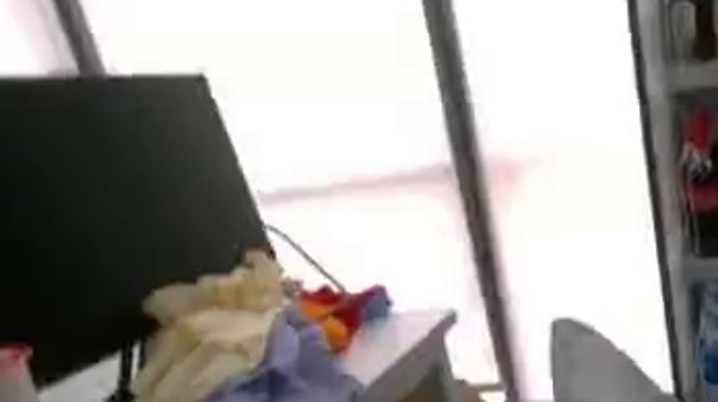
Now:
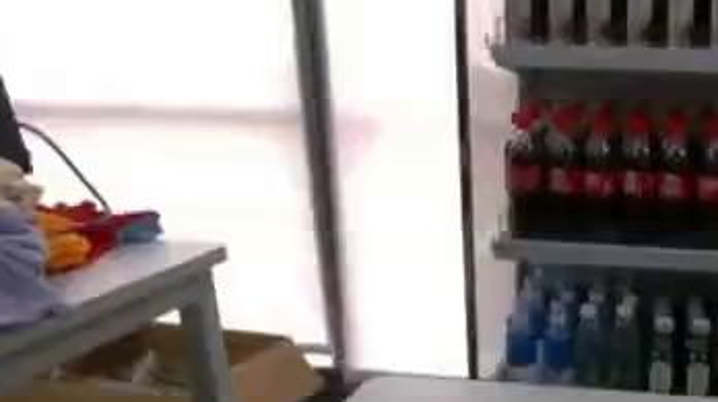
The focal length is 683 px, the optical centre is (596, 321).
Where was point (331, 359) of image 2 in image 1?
[503, 395]
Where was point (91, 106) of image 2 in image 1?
[268, 192]
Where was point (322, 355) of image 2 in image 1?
[496, 392]
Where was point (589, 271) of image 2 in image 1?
out of view
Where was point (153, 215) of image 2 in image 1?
[381, 289]
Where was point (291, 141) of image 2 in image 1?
[449, 192]
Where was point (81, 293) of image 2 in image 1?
[367, 373]
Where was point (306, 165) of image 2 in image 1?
[463, 215]
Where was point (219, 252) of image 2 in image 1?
[451, 317]
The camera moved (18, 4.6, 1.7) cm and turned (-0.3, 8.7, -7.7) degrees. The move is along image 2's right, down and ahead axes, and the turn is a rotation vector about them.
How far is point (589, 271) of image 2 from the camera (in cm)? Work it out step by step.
Match in image 1: out of view, so can't triangulate
Estimated depth ~ 155.5 cm
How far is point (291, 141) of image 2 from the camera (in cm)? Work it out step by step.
Match in image 1: (449, 192)
Lens distortion: small
Without the rotation = (449, 192) rotated by (0.3, -8.7, 7.7) degrees = (356, 156)
Parallax in x = 356 - 291 = 65 px
Pixels from centre = 356 - 596 = -240 px
Depth = (focal length * move right - pixels from centre * move ahead) / parallax = (683 * 18 - (-240) * 1.7) / 65 = (12294 - (-408)) / 65 = 12702 / 65 = 195.4 cm
